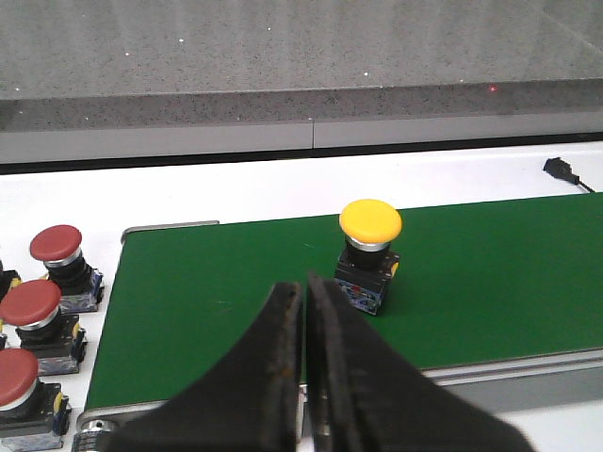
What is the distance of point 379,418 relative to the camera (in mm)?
60

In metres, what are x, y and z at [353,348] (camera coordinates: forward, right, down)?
(0.082, 0.009, 0.026)

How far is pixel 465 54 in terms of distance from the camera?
589 millimetres

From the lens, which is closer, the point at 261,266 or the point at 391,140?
the point at 261,266

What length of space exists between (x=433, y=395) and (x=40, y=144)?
581 mm

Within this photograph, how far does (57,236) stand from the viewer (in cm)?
36.9

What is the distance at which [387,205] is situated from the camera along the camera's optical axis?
0.981 feet

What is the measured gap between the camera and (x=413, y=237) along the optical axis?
14.87 inches

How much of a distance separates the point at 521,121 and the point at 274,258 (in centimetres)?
40.1

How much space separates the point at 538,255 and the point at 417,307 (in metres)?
0.114

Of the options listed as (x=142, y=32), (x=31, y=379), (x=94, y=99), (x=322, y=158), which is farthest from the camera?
(x=142, y=32)

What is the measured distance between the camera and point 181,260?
0.359 meters

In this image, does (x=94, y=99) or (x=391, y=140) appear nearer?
(x=94, y=99)

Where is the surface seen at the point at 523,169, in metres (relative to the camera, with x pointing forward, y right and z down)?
(0.565, 0.268, -0.043)

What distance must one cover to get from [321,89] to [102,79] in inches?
9.79

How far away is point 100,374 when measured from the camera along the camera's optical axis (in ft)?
0.941

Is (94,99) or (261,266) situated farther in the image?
(94,99)

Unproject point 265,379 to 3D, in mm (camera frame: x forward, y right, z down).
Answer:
(71, -6, 27)

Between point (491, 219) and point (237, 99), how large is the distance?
294 mm

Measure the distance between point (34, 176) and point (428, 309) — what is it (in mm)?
475

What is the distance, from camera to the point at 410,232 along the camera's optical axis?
15.06 inches

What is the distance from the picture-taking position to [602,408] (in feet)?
1.104

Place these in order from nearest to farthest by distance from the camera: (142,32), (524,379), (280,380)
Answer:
(280,380)
(524,379)
(142,32)
